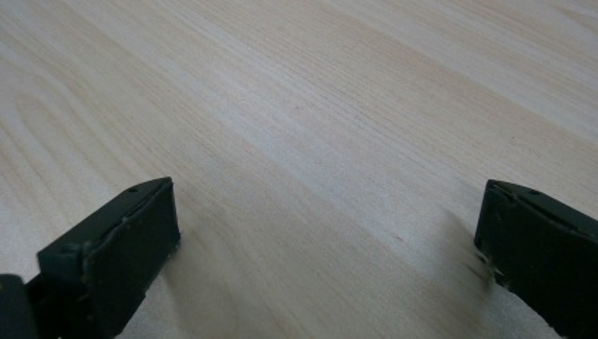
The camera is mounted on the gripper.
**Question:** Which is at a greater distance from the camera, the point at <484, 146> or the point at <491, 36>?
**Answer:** point at <491, 36>

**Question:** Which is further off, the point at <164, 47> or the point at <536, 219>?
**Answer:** point at <164, 47>

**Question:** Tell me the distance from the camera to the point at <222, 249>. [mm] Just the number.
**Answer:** 99

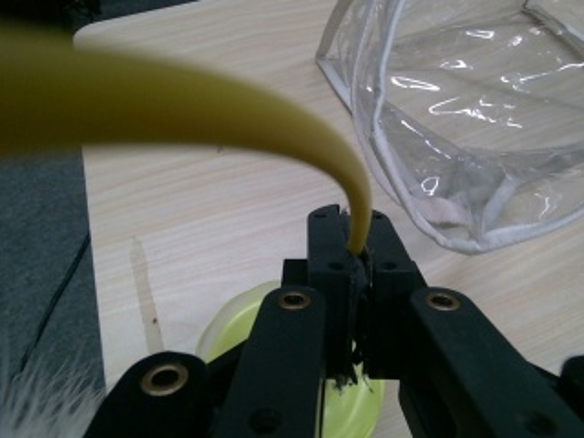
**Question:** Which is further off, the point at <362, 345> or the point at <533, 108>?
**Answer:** point at <533, 108>

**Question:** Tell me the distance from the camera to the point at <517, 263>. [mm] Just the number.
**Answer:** 268

